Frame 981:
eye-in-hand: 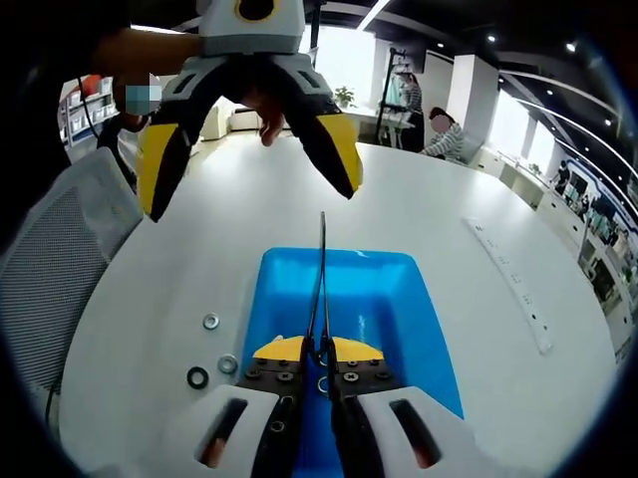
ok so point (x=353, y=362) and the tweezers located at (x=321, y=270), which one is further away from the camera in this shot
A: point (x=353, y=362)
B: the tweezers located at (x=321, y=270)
B: the tweezers located at (x=321, y=270)
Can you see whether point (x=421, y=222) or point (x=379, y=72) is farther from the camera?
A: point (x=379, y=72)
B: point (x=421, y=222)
A: point (x=379, y=72)
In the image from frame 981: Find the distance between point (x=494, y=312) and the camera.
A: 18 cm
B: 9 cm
A: 18 cm
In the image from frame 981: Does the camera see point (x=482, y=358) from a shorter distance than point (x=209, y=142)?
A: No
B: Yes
B: Yes
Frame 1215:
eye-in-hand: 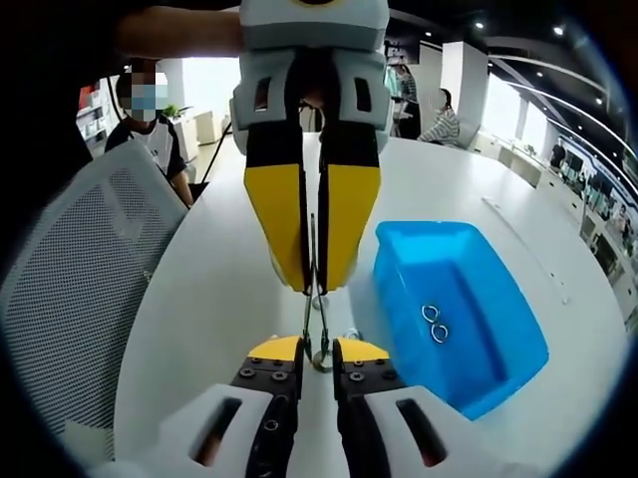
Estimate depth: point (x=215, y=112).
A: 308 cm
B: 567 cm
A: 308 cm
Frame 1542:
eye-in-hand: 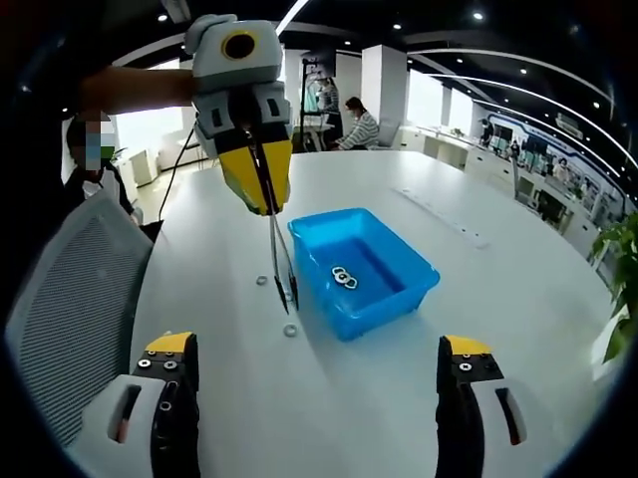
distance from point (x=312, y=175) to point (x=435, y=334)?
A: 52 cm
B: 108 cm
A: 52 cm
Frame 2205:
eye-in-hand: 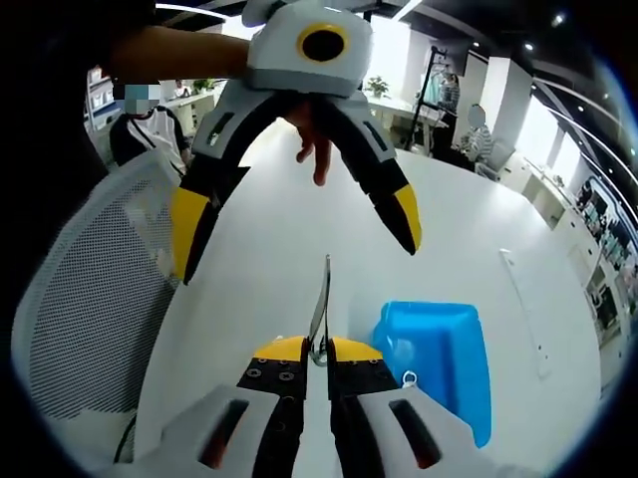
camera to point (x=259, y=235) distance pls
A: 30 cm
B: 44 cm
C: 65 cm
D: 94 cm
A: 30 cm
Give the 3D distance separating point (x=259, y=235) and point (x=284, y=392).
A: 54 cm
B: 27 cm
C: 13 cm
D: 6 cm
B: 27 cm
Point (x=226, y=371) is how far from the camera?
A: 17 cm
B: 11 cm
A: 17 cm
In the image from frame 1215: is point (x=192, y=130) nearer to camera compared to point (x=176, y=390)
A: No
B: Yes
A: No
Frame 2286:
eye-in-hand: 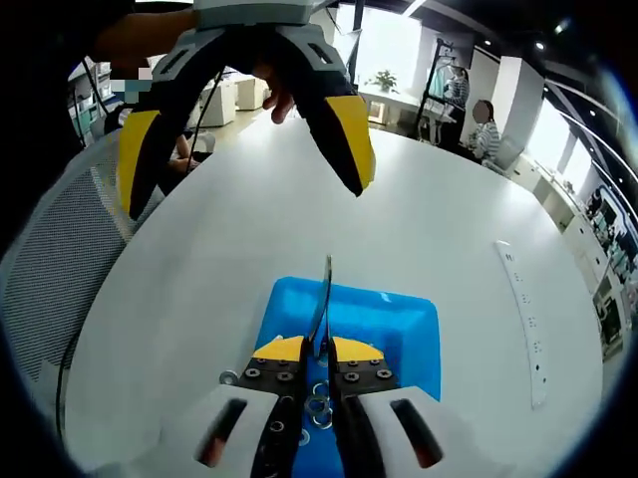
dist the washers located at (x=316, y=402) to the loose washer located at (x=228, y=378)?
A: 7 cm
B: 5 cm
A: 7 cm
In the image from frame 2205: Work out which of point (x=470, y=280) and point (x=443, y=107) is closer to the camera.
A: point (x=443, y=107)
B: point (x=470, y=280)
B: point (x=470, y=280)
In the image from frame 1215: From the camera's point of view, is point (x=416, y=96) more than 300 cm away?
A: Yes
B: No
B: No
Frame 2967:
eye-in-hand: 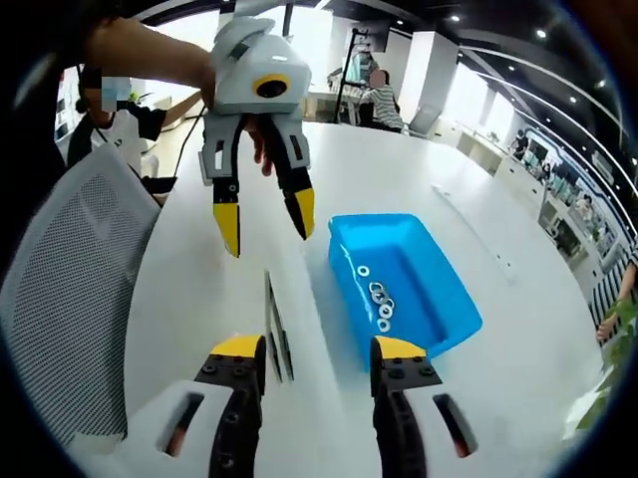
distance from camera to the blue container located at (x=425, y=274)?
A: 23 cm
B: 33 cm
A: 23 cm
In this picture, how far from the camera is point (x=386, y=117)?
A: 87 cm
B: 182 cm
B: 182 cm
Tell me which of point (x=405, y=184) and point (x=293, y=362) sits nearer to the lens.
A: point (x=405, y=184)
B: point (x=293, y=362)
B: point (x=293, y=362)
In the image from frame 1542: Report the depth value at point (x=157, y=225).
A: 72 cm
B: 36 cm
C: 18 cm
A: 72 cm
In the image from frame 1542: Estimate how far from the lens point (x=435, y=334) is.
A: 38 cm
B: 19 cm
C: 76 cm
B: 19 cm
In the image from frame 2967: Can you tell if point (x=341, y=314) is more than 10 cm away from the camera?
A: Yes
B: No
A: Yes
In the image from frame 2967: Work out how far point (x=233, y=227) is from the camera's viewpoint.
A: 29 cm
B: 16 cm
B: 16 cm
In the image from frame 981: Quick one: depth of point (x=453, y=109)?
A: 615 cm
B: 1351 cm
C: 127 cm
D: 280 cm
D: 280 cm
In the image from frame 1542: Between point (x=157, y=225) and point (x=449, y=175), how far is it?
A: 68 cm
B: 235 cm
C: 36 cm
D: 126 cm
D: 126 cm
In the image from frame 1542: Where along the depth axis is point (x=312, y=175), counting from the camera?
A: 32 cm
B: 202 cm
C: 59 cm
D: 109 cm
C: 59 cm
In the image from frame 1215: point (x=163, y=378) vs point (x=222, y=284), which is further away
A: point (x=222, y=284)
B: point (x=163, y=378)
A: point (x=222, y=284)
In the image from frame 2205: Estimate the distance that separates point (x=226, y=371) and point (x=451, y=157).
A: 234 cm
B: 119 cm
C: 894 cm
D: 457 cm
A: 234 cm
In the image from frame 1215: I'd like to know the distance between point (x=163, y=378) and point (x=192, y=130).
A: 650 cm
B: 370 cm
B: 370 cm
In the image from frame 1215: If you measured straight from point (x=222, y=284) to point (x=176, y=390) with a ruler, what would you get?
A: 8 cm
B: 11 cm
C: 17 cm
B: 11 cm
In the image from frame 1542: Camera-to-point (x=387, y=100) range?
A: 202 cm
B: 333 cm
B: 333 cm
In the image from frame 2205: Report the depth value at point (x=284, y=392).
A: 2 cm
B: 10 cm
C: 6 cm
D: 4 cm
C: 6 cm
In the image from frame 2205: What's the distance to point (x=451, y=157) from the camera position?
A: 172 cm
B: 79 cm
A: 172 cm
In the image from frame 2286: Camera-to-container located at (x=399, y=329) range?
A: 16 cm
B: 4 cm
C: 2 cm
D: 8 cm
A: 16 cm
